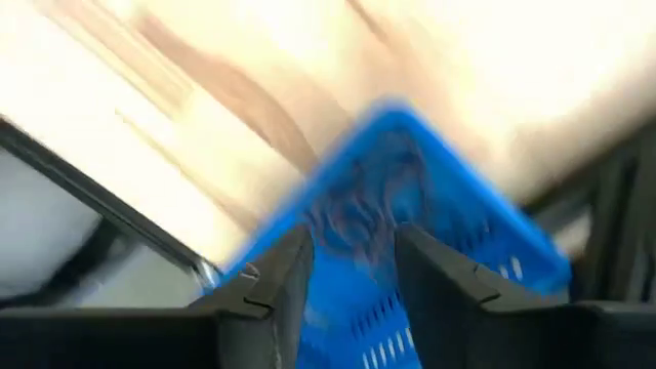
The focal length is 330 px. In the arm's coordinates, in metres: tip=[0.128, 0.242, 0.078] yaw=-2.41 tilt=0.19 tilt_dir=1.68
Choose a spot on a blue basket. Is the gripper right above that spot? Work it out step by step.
Blue basket: pixel (395, 179)
Going straight down, the gripper lands at: (363, 139)
Offset right in the image ≈ 0.019 m
Offset up in the image ≈ -0.018 m
Image right, in the arm's axes = (cos(yaw), sin(yaw)) = (cos(-2.41), sin(-2.41)) = (-0.744, -0.668)
Image up, in the arm's axes = (-sin(yaw), cos(yaw)) = (0.668, -0.744)
Move = offset right × image right + offset up × image up = 0.019 × (-0.744, -0.668) + (-0.018) × (0.668, -0.744) = (-0.026, 0.001) m
New position = tip + move = (0.128, 0.242) + (-0.026, 0.001) = (0.102, 0.243) m
Distance to move = √((-0.026)² + 0.001²) = 0.026 m
Lined up (within 0.02 m)? 0.026 ≥ 0.02, so no
